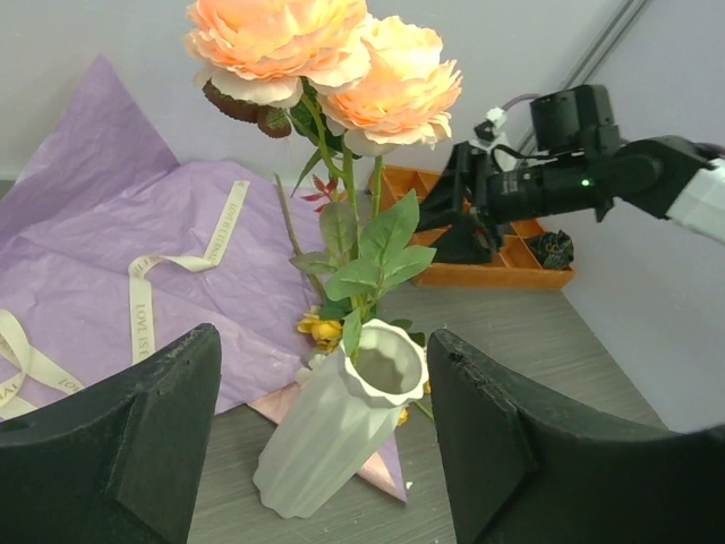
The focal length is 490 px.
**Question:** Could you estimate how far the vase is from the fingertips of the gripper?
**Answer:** About 23.3 centimetres from the vase.

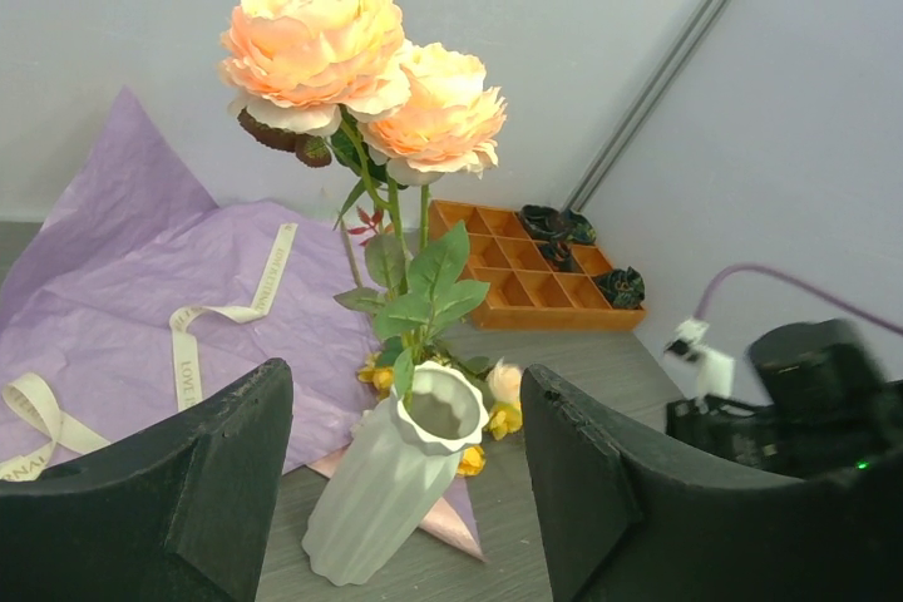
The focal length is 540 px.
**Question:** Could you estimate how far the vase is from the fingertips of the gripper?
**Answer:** About 21.0 centimetres from the vase.

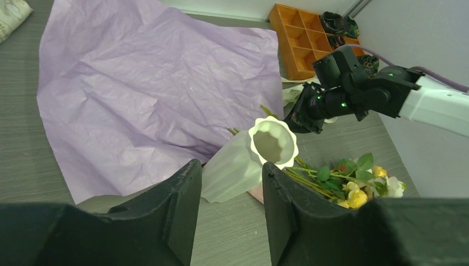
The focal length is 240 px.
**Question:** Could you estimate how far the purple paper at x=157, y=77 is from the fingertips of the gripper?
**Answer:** About 44.5 centimetres from the purple paper.

